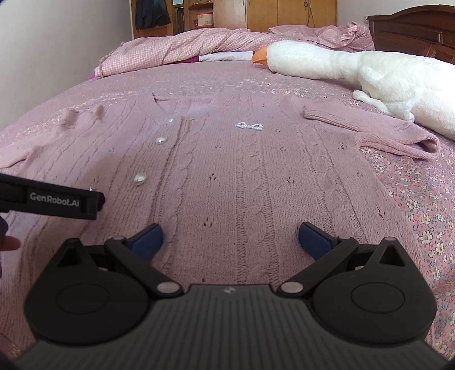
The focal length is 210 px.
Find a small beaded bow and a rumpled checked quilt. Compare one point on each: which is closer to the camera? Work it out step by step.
Small beaded bow: at (245, 125), depth: about 27.1 cm
Rumpled checked quilt: at (184, 48), depth: about 96.4 cm
Depths: 27.1 < 96.4
Answer: small beaded bow
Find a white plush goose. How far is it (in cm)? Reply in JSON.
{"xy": [355, 71], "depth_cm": 42.3}
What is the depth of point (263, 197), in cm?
16.7
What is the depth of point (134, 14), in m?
2.464
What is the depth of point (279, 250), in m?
0.128
